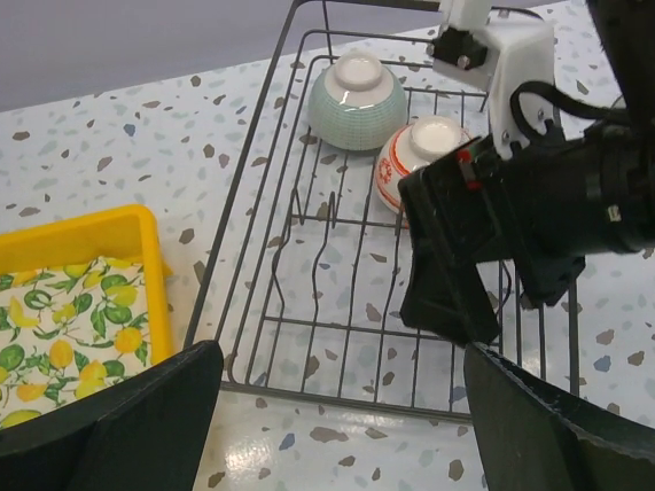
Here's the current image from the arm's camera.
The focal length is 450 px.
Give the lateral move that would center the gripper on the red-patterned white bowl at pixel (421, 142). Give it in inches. right: 2.4 in
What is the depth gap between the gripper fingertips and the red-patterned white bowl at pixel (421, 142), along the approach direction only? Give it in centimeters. roughly 27.9 cm
